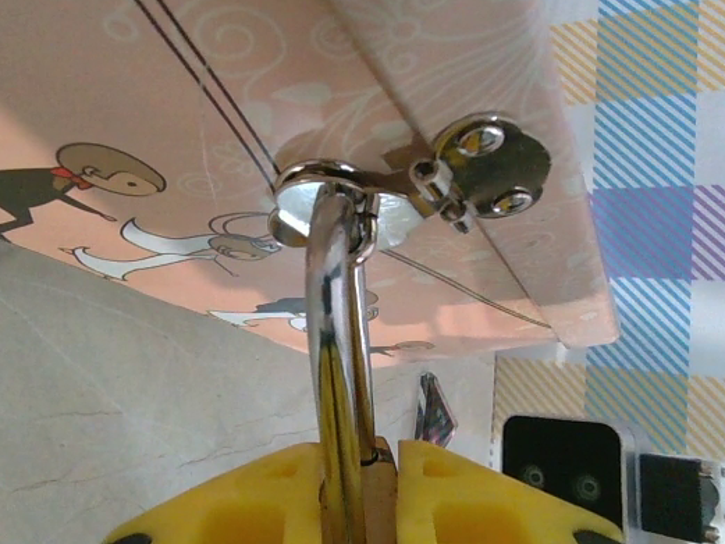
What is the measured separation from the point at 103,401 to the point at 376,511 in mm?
106

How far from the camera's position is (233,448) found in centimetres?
20.0

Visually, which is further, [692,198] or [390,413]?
[692,198]

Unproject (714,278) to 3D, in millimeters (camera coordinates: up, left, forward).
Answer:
(-6, -321, 498)

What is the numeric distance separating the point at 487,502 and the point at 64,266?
0.396 ft

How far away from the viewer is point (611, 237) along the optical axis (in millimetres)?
541

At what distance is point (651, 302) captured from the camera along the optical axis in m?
0.521

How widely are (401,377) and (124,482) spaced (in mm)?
197

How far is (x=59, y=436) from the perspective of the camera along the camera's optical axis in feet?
0.461

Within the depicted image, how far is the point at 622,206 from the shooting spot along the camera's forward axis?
1.762 ft

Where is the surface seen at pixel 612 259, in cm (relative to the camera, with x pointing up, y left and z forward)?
(1.2, -24.6, 53.9)

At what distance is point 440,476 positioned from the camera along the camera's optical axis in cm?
7.8

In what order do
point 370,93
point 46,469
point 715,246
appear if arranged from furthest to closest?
point 715,246, point 46,469, point 370,93

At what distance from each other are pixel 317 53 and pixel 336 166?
19mm

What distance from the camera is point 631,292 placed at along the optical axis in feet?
1.739

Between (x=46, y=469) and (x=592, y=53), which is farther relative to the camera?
(x=592, y=53)

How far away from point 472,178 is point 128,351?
0.122 metres

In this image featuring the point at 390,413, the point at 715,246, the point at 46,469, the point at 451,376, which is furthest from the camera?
the point at 715,246

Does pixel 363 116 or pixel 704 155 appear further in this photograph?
pixel 704 155

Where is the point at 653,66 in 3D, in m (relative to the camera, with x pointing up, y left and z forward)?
(0.201, -0.283, 0.530)

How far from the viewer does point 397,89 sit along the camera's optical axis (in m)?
0.065

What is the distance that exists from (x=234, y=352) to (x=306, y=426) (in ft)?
0.203

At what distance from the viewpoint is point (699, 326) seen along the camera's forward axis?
0.502 meters
